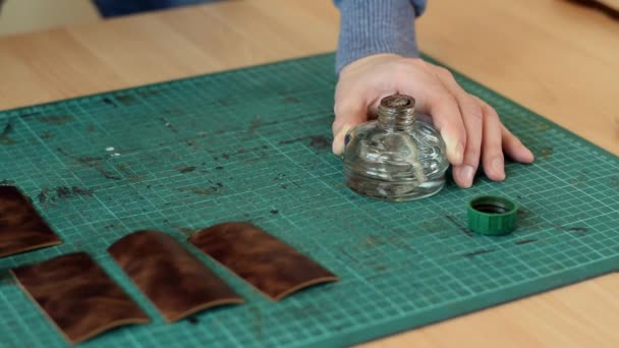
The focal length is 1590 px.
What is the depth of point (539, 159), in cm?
99.8
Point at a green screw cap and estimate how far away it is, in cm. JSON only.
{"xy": [492, 215], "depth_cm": 88.5}
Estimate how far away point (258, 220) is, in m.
0.915
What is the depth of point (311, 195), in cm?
94.4
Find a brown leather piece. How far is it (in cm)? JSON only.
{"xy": [260, 258], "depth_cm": 86.3}
